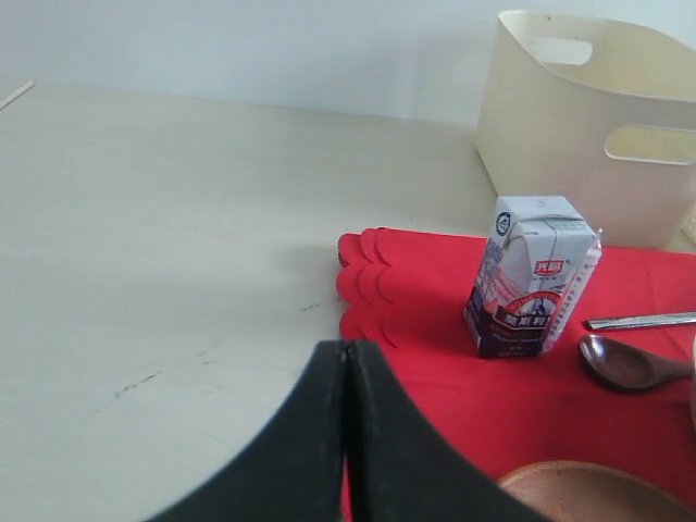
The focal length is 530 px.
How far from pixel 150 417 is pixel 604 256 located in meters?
0.37

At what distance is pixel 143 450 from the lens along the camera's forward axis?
0.949 feet

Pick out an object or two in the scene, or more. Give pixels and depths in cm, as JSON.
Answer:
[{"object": "plate", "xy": [588, 495], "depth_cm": 27.6}]

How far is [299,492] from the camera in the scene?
0.06m

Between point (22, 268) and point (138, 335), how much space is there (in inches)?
4.68

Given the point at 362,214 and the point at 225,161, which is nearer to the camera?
the point at 362,214

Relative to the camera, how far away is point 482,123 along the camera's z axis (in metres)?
0.59

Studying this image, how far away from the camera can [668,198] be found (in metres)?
0.44

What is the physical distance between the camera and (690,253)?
0.46 metres

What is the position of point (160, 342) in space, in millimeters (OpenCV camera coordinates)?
(-121, 68, 351)

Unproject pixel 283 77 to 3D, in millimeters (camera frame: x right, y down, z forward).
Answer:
(-77, -195, 658)

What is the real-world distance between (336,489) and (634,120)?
39.5 cm

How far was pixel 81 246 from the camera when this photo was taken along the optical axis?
423mm

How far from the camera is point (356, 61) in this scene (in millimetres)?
643

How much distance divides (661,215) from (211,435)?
390 millimetres

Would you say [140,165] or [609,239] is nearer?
[609,239]

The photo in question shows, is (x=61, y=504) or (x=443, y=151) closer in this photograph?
(x=61, y=504)

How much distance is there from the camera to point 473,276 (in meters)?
0.41
